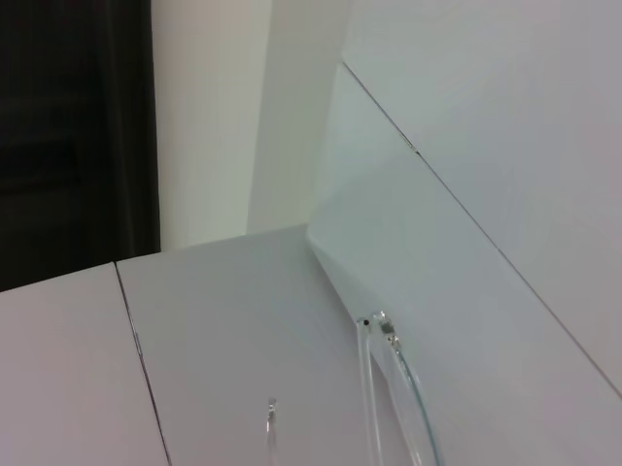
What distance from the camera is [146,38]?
2.54 m

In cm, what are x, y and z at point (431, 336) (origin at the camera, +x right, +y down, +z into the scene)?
(14.4, 13.0, 74.9)

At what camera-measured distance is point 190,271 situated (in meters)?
1.04

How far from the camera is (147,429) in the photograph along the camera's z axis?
83.3 centimetres

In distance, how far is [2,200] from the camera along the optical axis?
9.420ft

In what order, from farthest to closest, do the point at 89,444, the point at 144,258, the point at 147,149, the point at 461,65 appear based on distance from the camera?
the point at 147,149, the point at 144,258, the point at 89,444, the point at 461,65

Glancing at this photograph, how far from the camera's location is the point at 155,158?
9.563 feet

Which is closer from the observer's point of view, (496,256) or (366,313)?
(496,256)

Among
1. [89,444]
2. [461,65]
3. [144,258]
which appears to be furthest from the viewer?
[144,258]

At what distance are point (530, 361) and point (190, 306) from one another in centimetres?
58.2

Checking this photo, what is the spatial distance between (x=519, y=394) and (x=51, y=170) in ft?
8.90

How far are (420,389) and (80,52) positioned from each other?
7.445 feet

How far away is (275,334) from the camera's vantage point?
3.140 ft

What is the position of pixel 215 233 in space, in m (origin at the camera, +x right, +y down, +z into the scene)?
(-0.335, -0.003, 1.927)

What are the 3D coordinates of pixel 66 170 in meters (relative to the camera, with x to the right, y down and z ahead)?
(-1.211, -0.310, 2.864)

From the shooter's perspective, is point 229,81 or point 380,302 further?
point 229,81

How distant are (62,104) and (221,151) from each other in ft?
4.38

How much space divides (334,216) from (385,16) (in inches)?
13.17

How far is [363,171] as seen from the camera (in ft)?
2.66

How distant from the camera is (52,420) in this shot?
830 mm

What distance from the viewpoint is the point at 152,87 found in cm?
268.7

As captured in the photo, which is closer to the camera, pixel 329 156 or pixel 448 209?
pixel 448 209

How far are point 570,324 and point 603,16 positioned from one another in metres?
0.26
